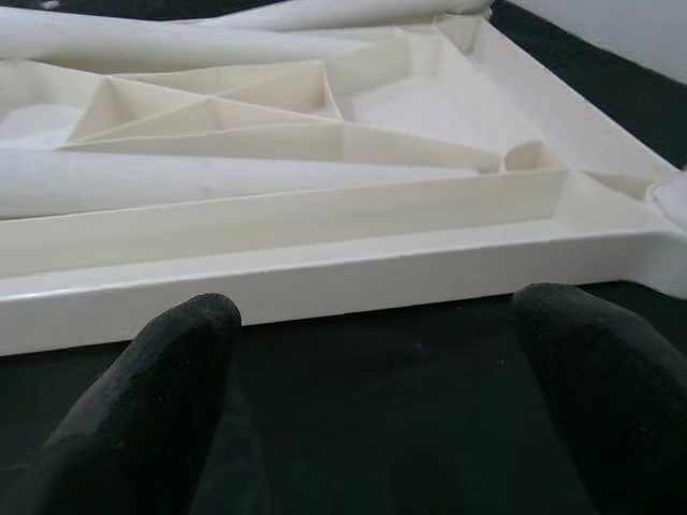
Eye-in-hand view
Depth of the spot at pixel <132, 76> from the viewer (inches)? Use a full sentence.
The range from the camera to the spot at pixel <132, 76> is 12.0 inches.
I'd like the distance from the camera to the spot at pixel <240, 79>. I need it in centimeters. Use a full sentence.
The range from the camera to the spot at pixel <240, 79> is 33.1 centimeters.
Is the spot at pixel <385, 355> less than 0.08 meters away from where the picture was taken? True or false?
False.
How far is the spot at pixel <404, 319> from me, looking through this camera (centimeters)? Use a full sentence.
In camera coordinates, the spot at pixel <404, 319> has a depth of 20.6 centimeters.
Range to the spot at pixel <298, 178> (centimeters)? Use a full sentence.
Looking through the camera, the spot at pixel <298, 178> is about 21.9 centimeters away.
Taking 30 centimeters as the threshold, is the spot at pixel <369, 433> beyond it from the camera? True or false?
False.
